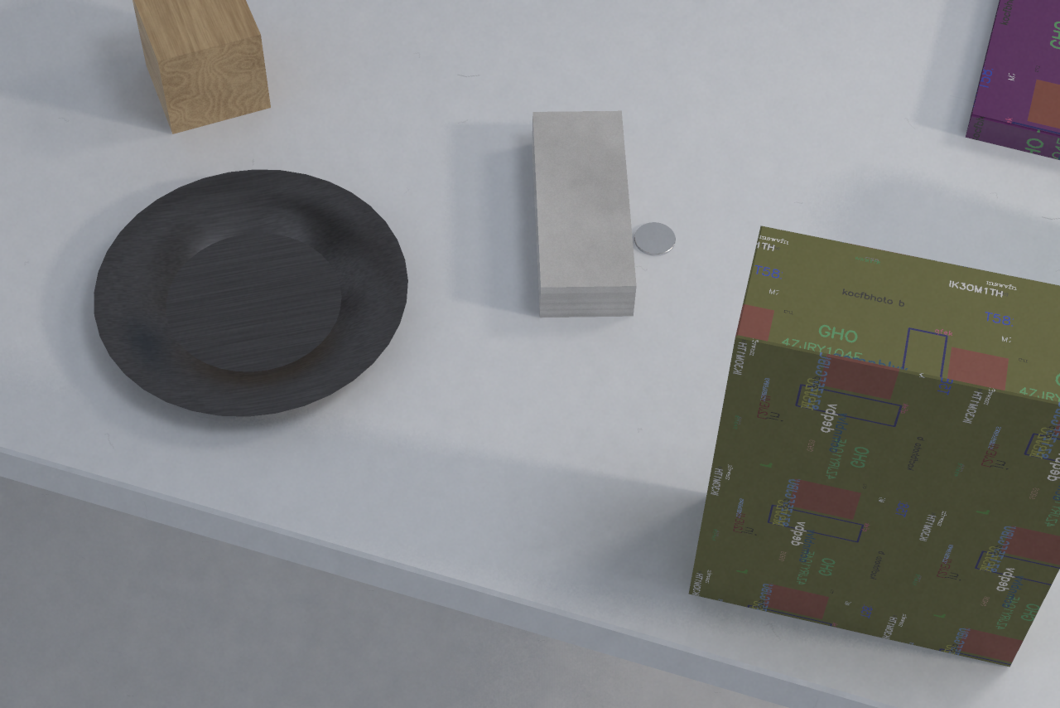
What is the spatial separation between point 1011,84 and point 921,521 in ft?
1.237

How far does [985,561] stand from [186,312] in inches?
17.19

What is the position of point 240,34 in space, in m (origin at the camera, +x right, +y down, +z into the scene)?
(-0.161, -0.178, 1.032)

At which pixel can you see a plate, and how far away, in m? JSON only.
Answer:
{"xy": [250, 293], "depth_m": 0.995}

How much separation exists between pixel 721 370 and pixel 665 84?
8.20 inches

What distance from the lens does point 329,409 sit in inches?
37.68

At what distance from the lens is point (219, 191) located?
1024 mm

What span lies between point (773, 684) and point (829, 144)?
342 millimetres

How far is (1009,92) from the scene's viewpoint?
3.519 feet

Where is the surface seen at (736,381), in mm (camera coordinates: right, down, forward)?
(84, 11, 750)

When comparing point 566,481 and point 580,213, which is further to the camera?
point 580,213

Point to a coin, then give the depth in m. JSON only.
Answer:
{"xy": [654, 239], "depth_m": 1.025}

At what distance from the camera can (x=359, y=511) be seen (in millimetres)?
922

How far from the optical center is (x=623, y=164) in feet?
3.360

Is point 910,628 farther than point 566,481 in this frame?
No

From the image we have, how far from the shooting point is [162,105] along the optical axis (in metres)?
1.073

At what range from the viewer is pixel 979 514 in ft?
2.567

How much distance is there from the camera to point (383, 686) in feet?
5.561

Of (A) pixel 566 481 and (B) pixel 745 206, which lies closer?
(A) pixel 566 481
